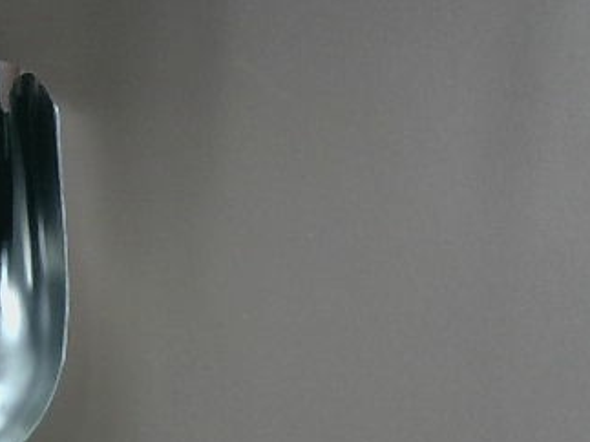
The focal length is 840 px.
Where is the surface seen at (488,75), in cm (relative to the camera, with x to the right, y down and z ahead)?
(7.3, -5.4, 31.9)

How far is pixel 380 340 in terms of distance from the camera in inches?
12.95

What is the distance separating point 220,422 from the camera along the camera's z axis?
33.0cm

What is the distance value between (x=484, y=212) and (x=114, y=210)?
14.1 cm

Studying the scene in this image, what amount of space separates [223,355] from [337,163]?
0.086 metres

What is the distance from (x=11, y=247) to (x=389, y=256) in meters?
0.140

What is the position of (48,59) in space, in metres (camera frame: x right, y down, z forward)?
(-0.091, -0.059, 0.312)

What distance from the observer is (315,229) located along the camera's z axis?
323 millimetres

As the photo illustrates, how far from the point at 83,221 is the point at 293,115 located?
8.9 centimetres

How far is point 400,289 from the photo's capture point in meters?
0.327

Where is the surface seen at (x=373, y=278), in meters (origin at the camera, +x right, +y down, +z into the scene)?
(0.030, 0.022, 0.326)

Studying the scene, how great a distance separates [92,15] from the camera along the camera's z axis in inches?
12.23

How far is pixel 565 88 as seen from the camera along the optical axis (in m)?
0.321

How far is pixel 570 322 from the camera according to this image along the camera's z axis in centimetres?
33.1

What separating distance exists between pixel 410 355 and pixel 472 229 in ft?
0.180

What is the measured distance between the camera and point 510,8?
31.7 cm

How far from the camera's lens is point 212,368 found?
32.7 cm

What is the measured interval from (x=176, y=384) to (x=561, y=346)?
0.152 m
